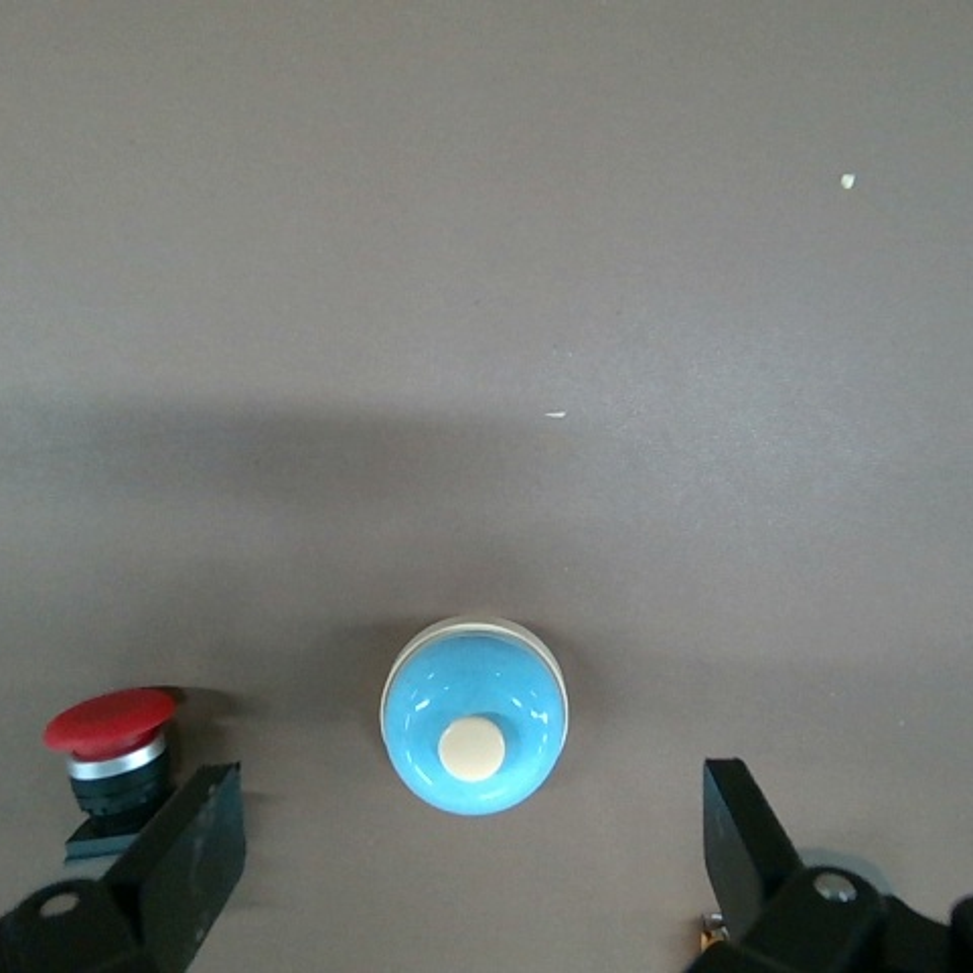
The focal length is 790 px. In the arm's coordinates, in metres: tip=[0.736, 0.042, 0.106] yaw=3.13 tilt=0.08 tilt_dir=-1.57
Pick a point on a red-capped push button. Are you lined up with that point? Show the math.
Red-capped push button: pixel (116, 724)
Going straight down, the gripper lands at: (486, 673)
Error right in the picture ≈ -0.118 m
Error up in the picture ≈ -0.017 m
Picture right, in the arm's axes = (cos(yaw), sin(yaw)) = (cos(3.13), sin(3.13)) = (-1.000, 0.012)
Picture up, in the arm's axes = (-sin(yaw), cos(yaw)) = (-0.012, -1.000)
Move = error right * picture right + error up * picture up = -0.118 * (-1.000, 0.012) + (-0.017) * (-0.012, -1.000) = (0.118, 0.016) m
New position = tip + move = (0.736, 0.042) + (0.118, 0.016) = (0.854, 0.058) m
Length of the move = sqrt(0.118^2 + 0.016^2) = 0.119 m
Lined up (within 0.02 m)? 0.119 >= 0.02, so no
